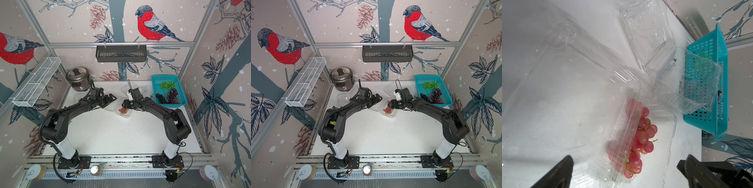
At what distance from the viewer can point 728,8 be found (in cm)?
41.0

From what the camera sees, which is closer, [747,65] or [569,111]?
[569,111]

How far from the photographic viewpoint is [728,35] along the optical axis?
548 mm

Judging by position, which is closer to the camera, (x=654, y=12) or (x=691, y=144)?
(x=654, y=12)

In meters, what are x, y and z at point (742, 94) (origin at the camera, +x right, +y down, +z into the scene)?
(0.535, 0.001, 0.532)

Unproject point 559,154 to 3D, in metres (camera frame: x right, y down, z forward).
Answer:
(-0.088, 0.073, 0.149)

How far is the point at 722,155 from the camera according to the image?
564 millimetres

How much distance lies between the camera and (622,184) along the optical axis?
222mm

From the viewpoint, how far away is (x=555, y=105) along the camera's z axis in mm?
147

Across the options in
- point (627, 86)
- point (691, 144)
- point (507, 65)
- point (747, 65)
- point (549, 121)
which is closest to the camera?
point (507, 65)

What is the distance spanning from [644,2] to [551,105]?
286mm

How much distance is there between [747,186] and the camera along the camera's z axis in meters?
0.150

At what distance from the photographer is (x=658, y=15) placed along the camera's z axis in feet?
1.042

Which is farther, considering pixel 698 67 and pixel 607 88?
pixel 698 67

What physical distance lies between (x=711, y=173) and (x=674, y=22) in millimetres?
429

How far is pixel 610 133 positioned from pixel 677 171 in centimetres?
32.7

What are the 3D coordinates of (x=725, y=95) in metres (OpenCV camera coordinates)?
(0.440, 0.008, 0.511)

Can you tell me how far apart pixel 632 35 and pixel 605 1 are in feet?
0.250

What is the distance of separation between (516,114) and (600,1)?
0.634 ft

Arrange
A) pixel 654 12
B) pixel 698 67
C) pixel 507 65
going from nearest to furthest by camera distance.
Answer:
pixel 507 65 → pixel 654 12 → pixel 698 67

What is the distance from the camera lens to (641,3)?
0.268 metres

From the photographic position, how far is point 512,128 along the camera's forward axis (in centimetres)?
12.0

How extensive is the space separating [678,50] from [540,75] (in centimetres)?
41.1
